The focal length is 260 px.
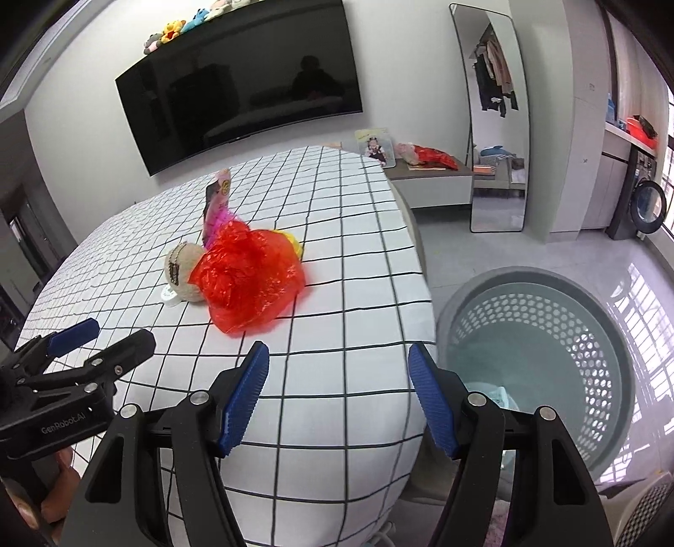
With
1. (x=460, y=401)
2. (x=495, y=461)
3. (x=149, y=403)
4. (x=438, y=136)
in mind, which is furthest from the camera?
(x=438, y=136)

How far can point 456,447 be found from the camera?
0.058 metres

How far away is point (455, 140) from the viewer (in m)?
1.259

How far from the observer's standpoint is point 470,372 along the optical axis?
1.237 ft

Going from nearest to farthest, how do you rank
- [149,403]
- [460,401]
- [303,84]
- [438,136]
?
[460,401]
[149,403]
[303,84]
[438,136]

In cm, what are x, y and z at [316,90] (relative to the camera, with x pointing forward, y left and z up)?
(105.3, 11.5, 101.6)

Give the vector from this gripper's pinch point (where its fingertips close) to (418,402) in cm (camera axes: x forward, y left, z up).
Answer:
(4.1, -5.7, -4.8)

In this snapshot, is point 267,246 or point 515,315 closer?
point 267,246

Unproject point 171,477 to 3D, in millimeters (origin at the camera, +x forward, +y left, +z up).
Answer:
(131, 133, -152)

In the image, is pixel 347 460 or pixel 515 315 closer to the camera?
pixel 347 460

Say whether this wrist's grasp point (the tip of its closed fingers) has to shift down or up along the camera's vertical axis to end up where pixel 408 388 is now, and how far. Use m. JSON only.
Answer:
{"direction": "down", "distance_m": 0.037}

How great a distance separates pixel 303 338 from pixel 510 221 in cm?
167.6

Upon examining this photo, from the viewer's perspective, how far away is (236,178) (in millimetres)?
572

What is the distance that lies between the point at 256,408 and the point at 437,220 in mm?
1621

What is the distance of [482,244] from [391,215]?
1278mm

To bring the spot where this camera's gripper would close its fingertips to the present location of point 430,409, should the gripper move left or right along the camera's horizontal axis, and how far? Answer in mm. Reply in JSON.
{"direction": "right", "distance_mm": 33}

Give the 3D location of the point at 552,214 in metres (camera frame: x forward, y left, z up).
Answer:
(1.119, -1.293, 0.438)

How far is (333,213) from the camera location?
353 millimetres

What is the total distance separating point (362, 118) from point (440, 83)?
1.658ft

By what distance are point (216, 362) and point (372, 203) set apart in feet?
0.941

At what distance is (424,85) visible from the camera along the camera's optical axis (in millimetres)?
1036

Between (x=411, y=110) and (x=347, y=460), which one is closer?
(x=347, y=460)

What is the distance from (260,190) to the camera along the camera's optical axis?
1.539 feet

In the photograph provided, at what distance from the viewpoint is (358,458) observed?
139 millimetres

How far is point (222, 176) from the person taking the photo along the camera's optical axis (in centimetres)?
25.5

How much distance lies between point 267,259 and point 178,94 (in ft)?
5.029

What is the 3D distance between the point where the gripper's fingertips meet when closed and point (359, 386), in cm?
6.0
